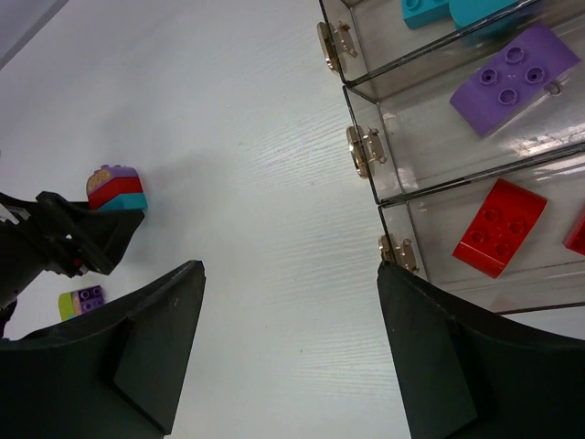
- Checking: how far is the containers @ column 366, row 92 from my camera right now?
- ~25.4 cm
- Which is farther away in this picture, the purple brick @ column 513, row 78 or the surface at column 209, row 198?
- the surface at column 209, row 198
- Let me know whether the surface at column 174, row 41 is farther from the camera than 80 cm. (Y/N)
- N
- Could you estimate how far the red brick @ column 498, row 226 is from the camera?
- ~22.8 cm
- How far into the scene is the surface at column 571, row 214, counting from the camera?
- ~22.6 cm
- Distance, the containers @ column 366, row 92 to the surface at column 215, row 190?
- ~18.7 cm
